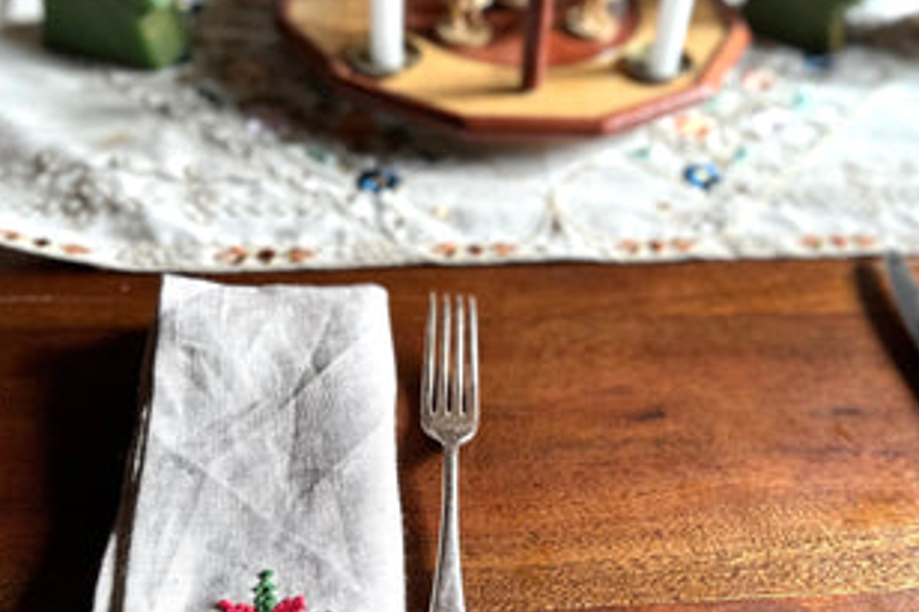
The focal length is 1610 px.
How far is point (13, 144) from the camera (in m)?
0.786
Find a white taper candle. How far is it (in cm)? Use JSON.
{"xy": [386, 16], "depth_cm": 79.7}
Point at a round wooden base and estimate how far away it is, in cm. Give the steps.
Position in the image: (499, 61)
Edge pixels: (278, 19), (720, 79)
Span in the image = √((720 - 278)² + (79 - 19)²) = 446 px
Real span ≈ 22.9 cm
Depth = focal length · real span / span in the image = 1610 · 22.9 / 446 = 82.7 cm
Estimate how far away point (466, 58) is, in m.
0.829
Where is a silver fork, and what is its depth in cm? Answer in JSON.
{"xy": [449, 434], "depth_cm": 68.2}
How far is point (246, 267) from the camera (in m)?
0.752
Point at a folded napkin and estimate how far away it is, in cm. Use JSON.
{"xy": [252, 547], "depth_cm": 62.4}
